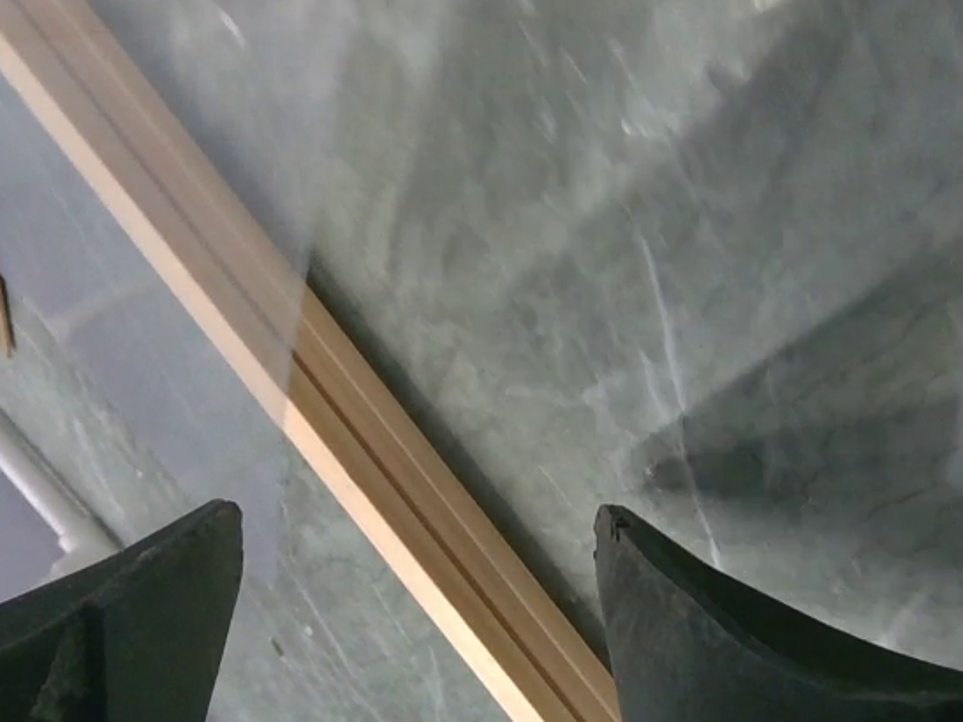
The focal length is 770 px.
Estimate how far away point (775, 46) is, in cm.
9.2
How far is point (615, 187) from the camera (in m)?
0.118
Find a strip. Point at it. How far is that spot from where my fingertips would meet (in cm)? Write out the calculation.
Where the fingertips would meet: at (415, 515), depth ≈ 14.9 cm
Strip: at (460, 573), depth ≈ 19.2 cm
Forward = object depth - fingertip depth = 19.2 - 14.9 = 4.3 cm
Right of the fingertips ≈ 1.0 cm
Down from the fingertips ≈ 2.0 cm
Distance = √(forward² + right² + down²) = √(4.3² + 1.0² + 2.0²) = 4.8 cm
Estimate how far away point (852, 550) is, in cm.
12.6
